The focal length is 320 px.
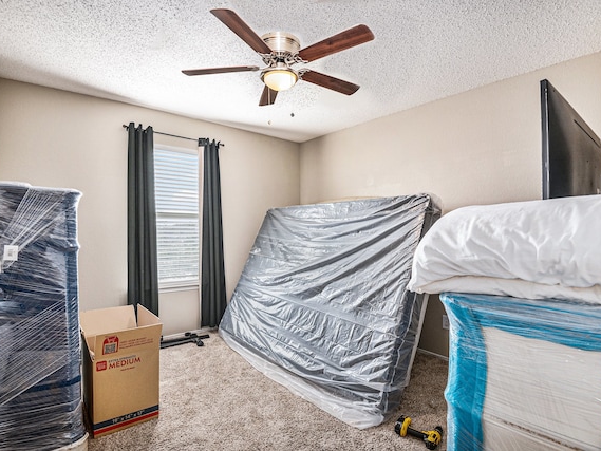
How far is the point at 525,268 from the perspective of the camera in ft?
3.47

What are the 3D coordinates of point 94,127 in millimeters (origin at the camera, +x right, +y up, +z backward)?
(-1972, 940, -3042)

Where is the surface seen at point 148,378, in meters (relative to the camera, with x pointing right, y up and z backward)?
(-0.97, -0.98, -2.05)

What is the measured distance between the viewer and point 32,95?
2751 millimetres

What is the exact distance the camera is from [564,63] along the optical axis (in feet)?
8.11

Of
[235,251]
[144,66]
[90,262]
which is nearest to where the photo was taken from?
[144,66]

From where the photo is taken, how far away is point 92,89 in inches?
113

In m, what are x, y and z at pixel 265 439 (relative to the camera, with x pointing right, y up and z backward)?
(-0.20, -1.23, -1.86)

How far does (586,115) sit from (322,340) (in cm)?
254

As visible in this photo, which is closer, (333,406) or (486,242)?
(486,242)

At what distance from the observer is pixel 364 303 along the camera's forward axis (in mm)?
2501

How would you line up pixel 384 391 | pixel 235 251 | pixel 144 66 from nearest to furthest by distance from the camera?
1. pixel 384 391
2. pixel 144 66
3. pixel 235 251

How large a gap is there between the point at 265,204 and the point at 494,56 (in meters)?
2.84

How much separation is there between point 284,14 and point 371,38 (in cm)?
57

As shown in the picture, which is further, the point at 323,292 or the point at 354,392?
the point at 323,292

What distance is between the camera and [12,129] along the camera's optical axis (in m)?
2.67

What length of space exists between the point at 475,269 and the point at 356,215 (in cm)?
181

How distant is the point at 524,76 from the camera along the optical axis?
2.64m

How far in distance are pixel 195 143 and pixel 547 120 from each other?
333 centimetres

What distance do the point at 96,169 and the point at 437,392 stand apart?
350 cm

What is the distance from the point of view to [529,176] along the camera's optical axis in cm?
261

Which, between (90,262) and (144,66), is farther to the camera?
(90,262)

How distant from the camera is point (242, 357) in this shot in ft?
9.80
